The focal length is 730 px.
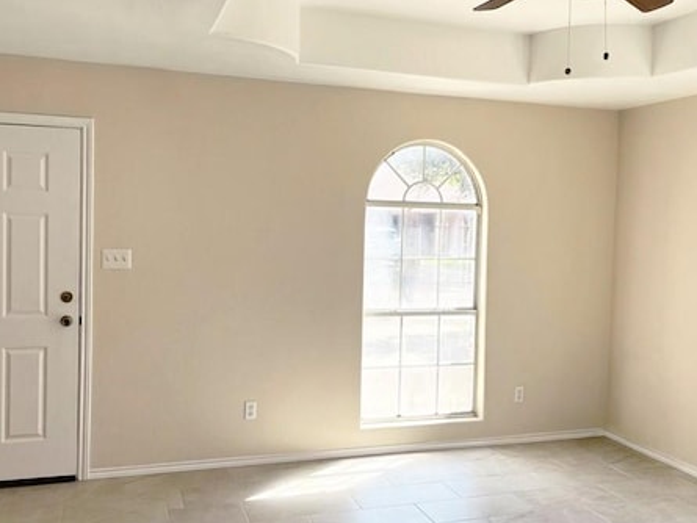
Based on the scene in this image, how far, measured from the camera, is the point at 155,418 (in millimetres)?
4388

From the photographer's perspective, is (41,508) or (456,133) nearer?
(41,508)

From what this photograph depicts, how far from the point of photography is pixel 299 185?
4537 mm

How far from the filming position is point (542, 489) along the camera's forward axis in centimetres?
415

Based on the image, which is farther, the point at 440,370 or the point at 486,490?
the point at 440,370

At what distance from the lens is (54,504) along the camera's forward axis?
392 centimetres

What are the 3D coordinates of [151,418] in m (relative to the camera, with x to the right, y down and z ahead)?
(-1.15, 0.92, 4.38)

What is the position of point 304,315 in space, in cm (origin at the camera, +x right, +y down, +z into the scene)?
(-27, 33, 459)

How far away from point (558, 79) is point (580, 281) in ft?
5.26

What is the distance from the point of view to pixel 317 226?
4581 mm

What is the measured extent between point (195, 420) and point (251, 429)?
1.12 ft

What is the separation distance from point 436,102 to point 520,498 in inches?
98.6

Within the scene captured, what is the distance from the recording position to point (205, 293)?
4.42m

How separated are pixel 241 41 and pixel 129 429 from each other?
7.60ft

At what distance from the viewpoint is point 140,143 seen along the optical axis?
428cm

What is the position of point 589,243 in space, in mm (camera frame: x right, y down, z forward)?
(1744, -130, 5175)

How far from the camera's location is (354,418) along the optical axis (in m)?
4.72

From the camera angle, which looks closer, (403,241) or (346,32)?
(346,32)

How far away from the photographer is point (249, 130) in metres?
4.44

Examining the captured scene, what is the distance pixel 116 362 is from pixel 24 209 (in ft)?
3.25

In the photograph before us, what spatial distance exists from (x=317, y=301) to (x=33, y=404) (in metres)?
1.69
